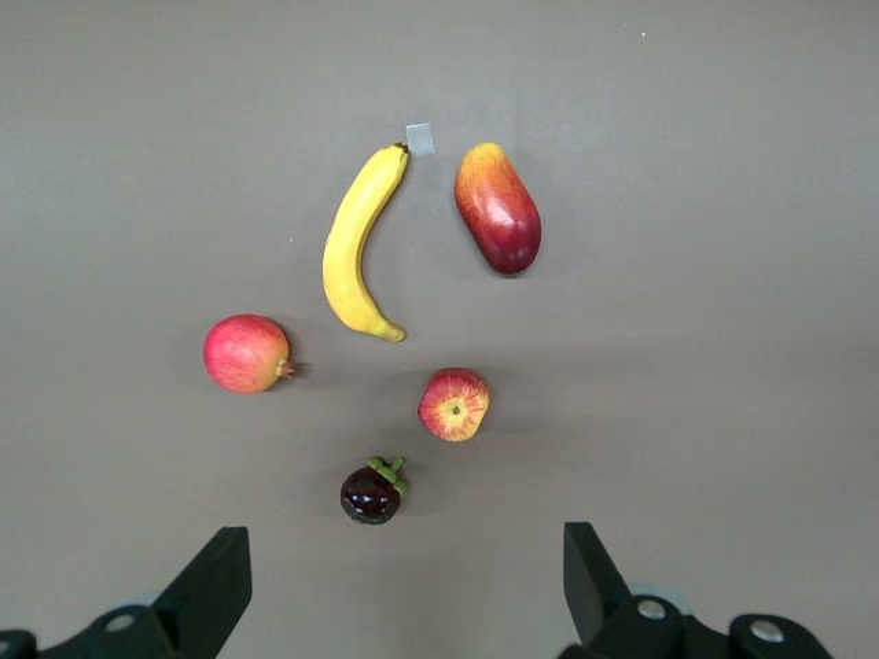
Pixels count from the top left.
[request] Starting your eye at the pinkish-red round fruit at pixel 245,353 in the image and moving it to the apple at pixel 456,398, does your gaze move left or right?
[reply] right
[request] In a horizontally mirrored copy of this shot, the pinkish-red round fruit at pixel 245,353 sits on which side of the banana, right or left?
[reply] right
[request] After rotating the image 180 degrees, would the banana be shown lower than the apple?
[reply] yes
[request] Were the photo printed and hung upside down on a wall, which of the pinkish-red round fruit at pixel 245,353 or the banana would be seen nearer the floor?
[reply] the banana
